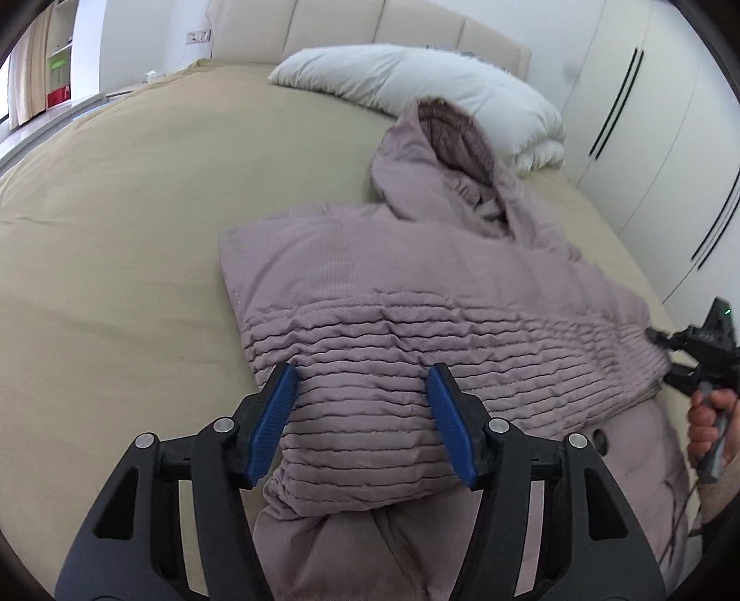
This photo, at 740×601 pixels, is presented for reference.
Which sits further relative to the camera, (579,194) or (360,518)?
(579,194)

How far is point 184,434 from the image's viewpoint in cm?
11.1

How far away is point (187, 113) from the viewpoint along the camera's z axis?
1.405ft

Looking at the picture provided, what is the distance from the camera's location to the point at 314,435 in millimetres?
105

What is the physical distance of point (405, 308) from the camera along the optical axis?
14.1 cm

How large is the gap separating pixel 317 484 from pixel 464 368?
8.7 centimetres

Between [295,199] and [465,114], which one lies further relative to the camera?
[465,114]

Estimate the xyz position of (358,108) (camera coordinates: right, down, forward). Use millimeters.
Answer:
(-11, -513, 649)

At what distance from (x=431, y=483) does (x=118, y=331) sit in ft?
0.64

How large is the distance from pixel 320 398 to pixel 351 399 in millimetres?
13

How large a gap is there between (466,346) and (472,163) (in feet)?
1.13

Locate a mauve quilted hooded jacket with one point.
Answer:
(416, 287)

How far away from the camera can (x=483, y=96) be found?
0.48 m

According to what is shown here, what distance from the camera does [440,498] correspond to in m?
0.11

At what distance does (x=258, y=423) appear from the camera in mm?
77

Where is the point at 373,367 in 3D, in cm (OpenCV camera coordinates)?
(0.5, 3.0, 12.2)

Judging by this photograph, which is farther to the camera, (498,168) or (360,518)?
(498,168)

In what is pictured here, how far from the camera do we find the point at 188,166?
0.929ft

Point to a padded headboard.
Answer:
(351, 28)
